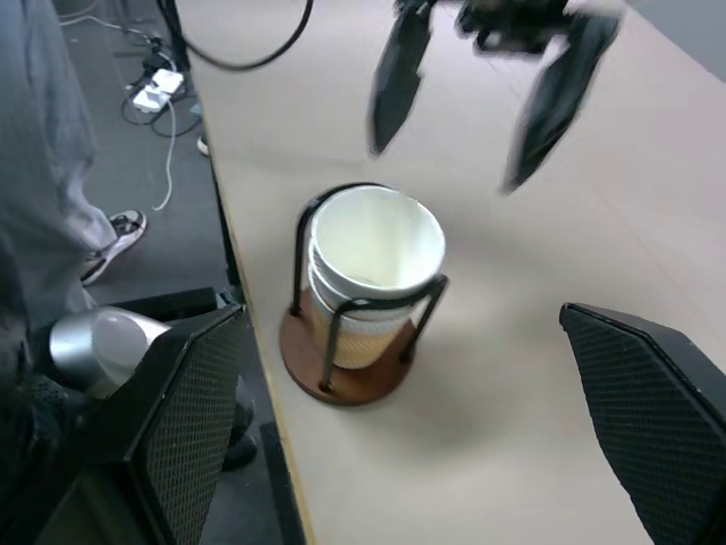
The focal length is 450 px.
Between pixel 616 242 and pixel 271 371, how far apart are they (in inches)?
14.56

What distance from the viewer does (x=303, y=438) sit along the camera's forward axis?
0.31 m

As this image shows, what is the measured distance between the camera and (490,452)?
1.047ft

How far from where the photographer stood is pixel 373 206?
271 millimetres

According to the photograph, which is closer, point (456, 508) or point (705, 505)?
point (705, 505)

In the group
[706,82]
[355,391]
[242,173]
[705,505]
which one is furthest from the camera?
[706,82]

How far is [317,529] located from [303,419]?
6.9 cm

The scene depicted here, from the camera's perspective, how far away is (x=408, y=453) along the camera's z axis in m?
0.31

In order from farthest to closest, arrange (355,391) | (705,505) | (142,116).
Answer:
(142,116)
(355,391)
(705,505)

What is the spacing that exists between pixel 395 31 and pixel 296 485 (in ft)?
0.91

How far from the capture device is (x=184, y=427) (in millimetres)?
68

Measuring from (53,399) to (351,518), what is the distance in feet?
0.75

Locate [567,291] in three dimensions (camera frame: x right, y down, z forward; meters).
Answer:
(0.195, 0.018, 0.413)

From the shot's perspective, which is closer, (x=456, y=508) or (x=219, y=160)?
(x=456, y=508)

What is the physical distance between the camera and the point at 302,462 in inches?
11.76

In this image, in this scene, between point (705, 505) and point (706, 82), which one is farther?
point (706, 82)

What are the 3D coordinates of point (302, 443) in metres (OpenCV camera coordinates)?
(-0.037, 0.117, 0.305)

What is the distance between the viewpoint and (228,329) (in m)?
0.09

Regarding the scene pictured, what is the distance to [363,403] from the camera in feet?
1.06

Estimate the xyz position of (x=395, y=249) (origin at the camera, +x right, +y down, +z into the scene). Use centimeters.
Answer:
(2.4, -1.4, 27.8)

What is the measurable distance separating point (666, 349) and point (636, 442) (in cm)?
1.7

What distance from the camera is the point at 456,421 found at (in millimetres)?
328

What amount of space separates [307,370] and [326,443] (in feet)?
0.17
